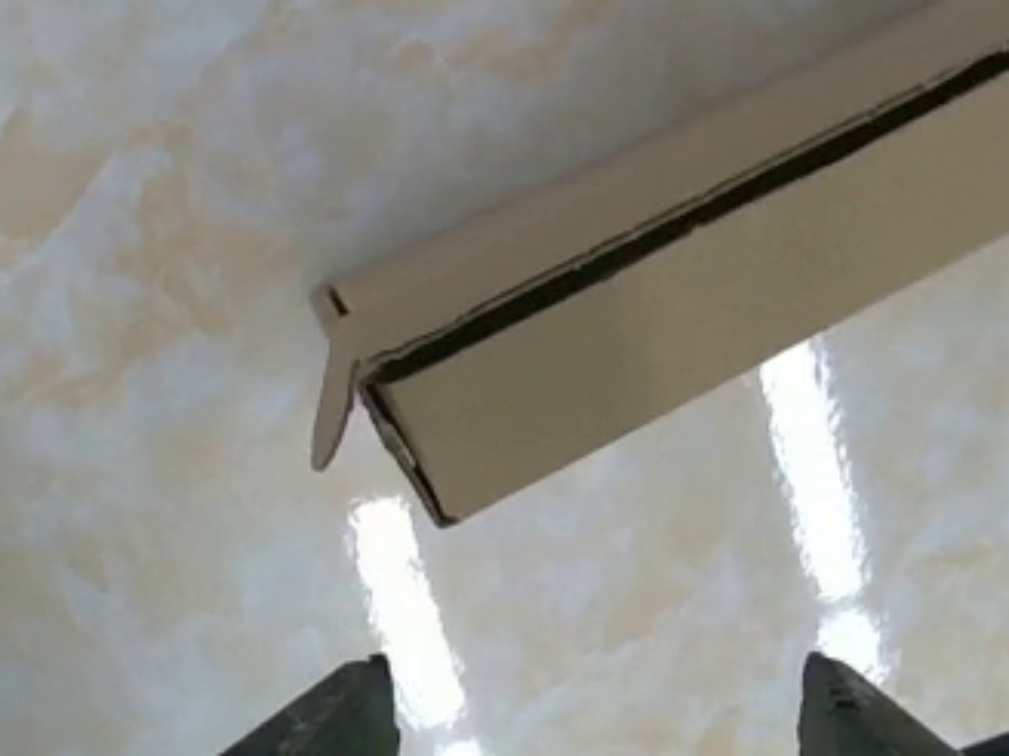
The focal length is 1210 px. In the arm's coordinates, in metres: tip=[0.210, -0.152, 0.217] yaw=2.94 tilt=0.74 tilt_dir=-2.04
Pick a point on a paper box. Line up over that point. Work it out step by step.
Paper box: pixel (816, 228)
Going straight down, the gripper lands at: (430, 494)
Gap right in the image ≈ 0.057 m
Gap up in the image ≈ 0.063 m
Image right, in the arm's axes = (cos(yaw), sin(yaw)) = (cos(2.94), sin(2.94)) = (-0.980, 0.200)
Image up, in the arm's axes = (-sin(yaw), cos(yaw)) = (-0.200, -0.980)
Move = gap right * image right + gap up * image up = 0.057 * (-0.980, 0.200) + 0.063 * (-0.200, -0.980) = (-0.068, -0.050) m
Target = tip + move = (0.210, -0.152) + (-0.068, -0.050) = (0.142, -0.202) m
Length of the move = sqrt((-0.068)^2 + (-0.050)^2) = 0.084 m
Already lined up (within 0.02 m)? 0.084 >= 0.02, so no
